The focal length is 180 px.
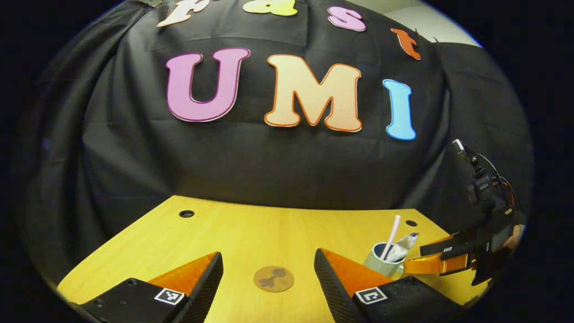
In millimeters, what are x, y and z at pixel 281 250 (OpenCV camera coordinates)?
(-8, 245, 385)

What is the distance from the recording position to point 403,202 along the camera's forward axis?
70.1 cm

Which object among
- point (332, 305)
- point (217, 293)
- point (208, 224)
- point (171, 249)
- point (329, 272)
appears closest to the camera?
point (332, 305)

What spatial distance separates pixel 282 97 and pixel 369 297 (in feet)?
1.960

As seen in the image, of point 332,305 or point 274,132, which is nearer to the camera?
point 332,305

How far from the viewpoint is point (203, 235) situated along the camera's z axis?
0.395 m

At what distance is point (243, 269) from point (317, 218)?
338mm

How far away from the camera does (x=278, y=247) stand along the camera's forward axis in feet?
1.295

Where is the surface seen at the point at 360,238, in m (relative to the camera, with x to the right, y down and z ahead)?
(0.226, 0.252, 0.451)

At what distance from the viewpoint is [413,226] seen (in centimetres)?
50.5

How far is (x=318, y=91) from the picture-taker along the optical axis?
0.569m

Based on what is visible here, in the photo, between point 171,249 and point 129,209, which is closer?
point 171,249

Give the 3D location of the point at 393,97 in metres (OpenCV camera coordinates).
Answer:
(0.437, -0.306, 0.592)

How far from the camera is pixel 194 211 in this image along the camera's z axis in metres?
0.509

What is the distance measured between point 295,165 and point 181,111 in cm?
45.6

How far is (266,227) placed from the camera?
0.486 meters

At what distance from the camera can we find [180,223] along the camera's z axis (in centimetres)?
42.5

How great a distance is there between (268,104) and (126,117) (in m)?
0.546

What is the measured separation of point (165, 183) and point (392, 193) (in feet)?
3.104

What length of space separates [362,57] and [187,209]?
3.053 ft

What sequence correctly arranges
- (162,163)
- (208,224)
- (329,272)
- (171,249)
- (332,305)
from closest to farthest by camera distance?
(332,305)
(329,272)
(171,249)
(208,224)
(162,163)

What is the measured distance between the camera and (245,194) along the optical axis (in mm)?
623

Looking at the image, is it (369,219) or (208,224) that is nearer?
(208,224)
